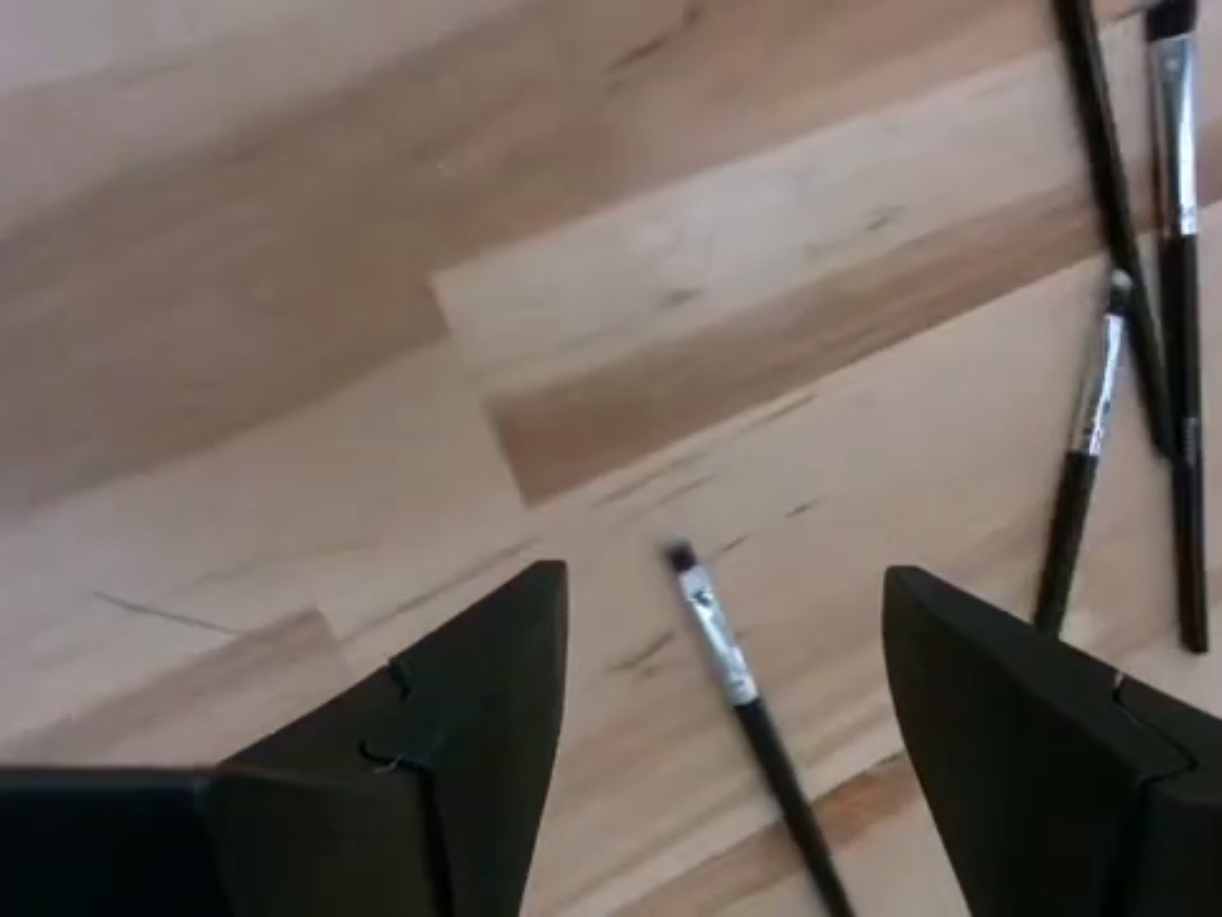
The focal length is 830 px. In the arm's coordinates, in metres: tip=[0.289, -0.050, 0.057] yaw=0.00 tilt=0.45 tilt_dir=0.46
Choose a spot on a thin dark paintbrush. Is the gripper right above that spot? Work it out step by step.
Thin dark paintbrush: pixel (696, 584)
Going straight down, the gripper lands at: (593, 528)
Offset right in the image ≈ 0.021 m
Offset up in the image ≈ -0.013 m
Image right, in the arm's axes = (cos(yaw), sin(yaw)) = (cos(0.00), sin(0.00)) = (1.000, 0.000)
Image up, in the arm's axes = (-sin(yaw), cos(yaw)) = (0.000, 1.000)
Move = offset right * image right + offset up * image up = 0.021 * (1.000, 0.000) + (-0.013) * (0.000, 1.000) = (0.021, -0.013) m
New position = tip + move = (0.289, -0.050) + (0.021, -0.013) = (0.310, -0.063) m
Length of the move = sqrt(0.021^2 + (-0.013)^2) = 0.025 m
Lined up (within 0.02 m)? 0.025 >= 0.02, so no
